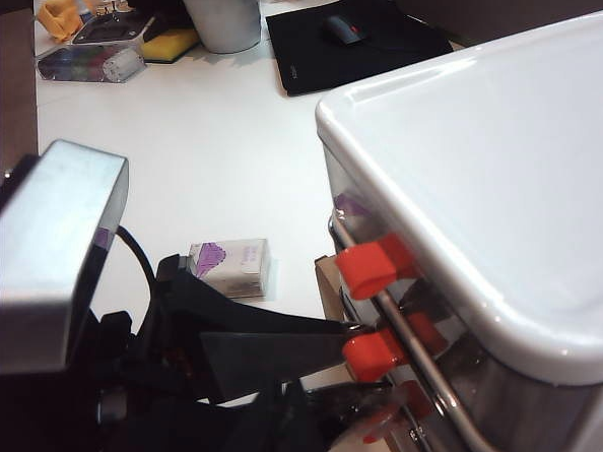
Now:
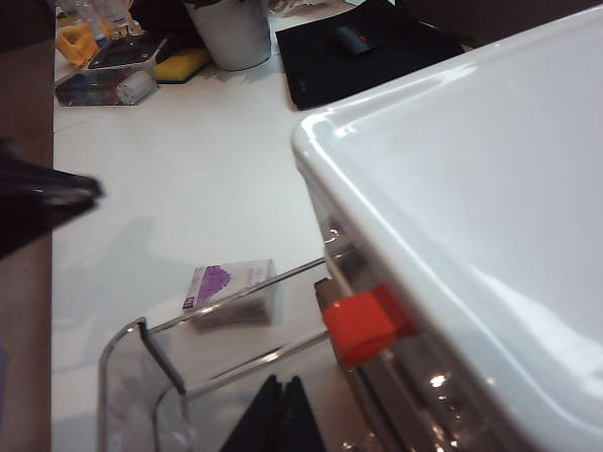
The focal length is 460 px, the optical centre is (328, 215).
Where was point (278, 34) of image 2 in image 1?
[268, 19]
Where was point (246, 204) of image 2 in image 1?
[238, 185]
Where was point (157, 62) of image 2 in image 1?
[145, 40]
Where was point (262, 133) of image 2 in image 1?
[253, 117]
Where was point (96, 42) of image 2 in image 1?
[81, 16]
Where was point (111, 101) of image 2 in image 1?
[97, 77]
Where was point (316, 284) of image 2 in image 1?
[316, 261]
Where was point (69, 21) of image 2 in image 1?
out of view
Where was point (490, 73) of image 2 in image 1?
[504, 65]
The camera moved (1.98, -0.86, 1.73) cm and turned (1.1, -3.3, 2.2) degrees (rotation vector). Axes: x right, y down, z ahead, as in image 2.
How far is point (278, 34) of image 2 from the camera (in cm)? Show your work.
In image 1: (268, 19)
Lens distortion: small
With the camera's turn undone = (268, 19) rotated by (-1.1, 3.3, -2.2) degrees = (288, 32)
Shift in x = 288 − 278 = 10 px
Pixels from centre = 288 − 328 = -40 px
Depth = (focal length × move right − pixels from centre × move ahead) / shift = (460 × 1.98 − (-40) × 1.73) / 10 = (910.8 − (-69.2)) / 10 = 980 / 10 = 98.0 cm
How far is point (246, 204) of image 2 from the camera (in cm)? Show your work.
In image 1: (238, 185)
Lens distortion: small
With the camera's turn undone = (238, 185) rotated by (-1.1, 3.3, -2.2) degrees = (264, 197)
Shift in x = 264 − 246 = 18 px
Pixels from centre = 264 − 328 = -64 px
Depth = (focal length × move right − pixels from centre × move ahead) / shift = (460 × 1.98 − (-64) × 1.73) / 18 = (910.8 − (-110.72)) / 18 = 1021.52 / 18 = 56.8 cm
